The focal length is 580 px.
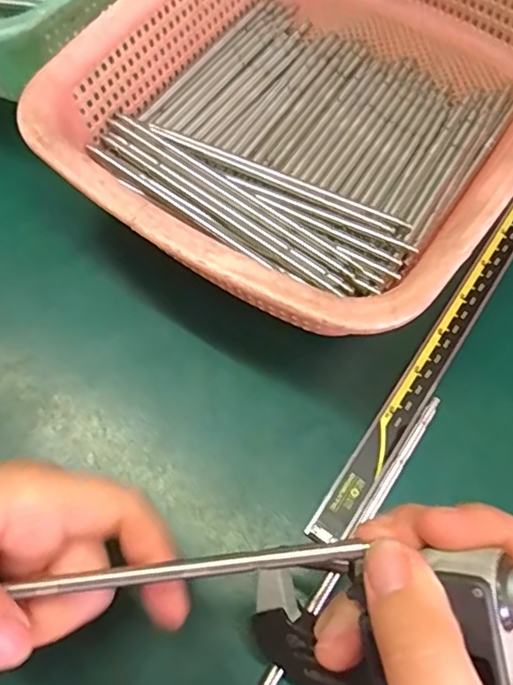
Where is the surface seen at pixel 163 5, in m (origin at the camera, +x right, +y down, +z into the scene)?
(-0.053, -0.190, 0.320)

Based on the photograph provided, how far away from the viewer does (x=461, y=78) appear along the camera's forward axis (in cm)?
36.9

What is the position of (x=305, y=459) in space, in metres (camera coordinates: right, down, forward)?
(0.023, 0.055, 0.278)

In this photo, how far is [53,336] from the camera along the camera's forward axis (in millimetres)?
307

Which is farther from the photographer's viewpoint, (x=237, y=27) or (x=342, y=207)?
(x=237, y=27)

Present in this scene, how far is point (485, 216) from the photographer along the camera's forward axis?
0.805 feet

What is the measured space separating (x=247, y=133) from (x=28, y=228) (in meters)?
0.14

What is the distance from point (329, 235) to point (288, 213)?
0.03m

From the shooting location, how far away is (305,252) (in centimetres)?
28.6

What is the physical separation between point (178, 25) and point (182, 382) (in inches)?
8.33

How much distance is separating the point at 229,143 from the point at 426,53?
154mm

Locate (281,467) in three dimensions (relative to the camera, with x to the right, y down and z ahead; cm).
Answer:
(1.1, 5.9, 27.7)

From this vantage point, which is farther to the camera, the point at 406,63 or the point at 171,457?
the point at 406,63

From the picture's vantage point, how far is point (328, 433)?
28.5 cm

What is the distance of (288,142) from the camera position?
0.34 meters

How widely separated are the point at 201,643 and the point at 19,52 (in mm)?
322

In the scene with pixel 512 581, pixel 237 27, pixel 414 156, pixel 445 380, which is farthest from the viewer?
pixel 237 27

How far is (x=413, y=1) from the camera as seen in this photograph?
1.298 feet

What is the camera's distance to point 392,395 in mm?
286

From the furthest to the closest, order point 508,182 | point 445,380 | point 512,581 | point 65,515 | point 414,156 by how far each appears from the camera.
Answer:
point 414,156 → point 445,380 → point 508,182 → point 65,515 → point 512,581

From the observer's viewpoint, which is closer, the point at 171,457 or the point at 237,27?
the point at 171,457

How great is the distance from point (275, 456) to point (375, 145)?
18.9 cm

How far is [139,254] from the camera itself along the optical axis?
0.33 meters
